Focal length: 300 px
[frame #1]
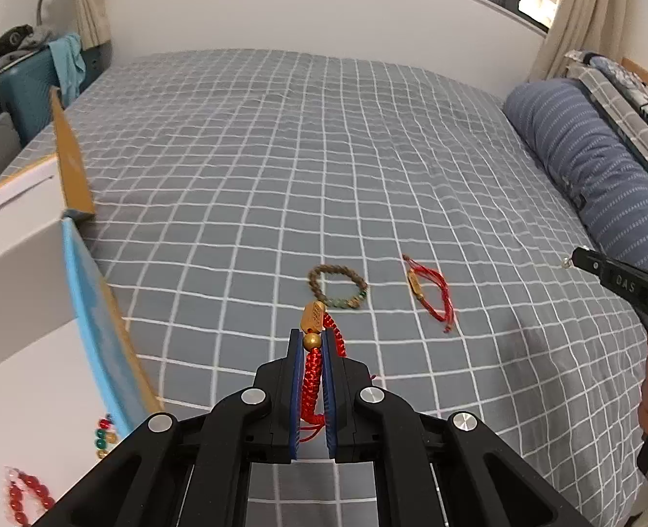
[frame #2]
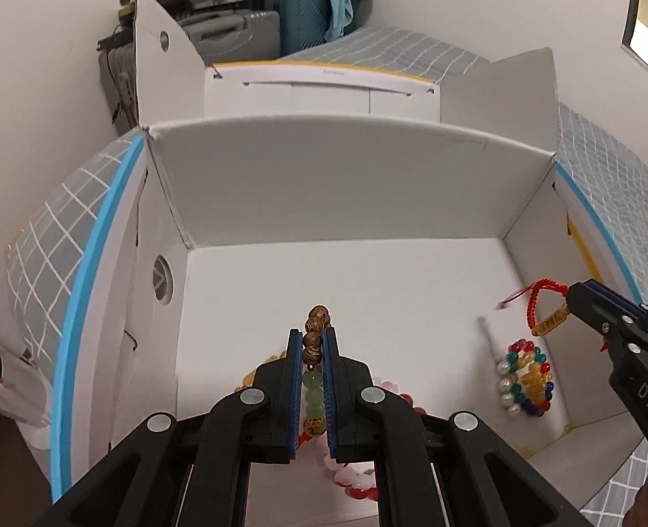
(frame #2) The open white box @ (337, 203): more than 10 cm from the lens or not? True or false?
true

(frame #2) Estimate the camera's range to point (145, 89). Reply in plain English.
Estimated at 14.6 cm.

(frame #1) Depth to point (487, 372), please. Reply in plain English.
Maybe 27.1 cm.

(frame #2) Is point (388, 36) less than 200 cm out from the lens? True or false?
true

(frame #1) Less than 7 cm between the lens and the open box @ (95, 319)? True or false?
false

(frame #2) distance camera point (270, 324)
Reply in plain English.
Maybe 21.5 cm.

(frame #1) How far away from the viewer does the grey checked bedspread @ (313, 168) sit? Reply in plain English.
About 47.7 cm.

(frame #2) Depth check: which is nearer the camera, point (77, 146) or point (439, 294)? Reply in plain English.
I'd say point (439, 294).

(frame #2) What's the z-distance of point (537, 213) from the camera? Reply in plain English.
Estimated at 23.7 cm.

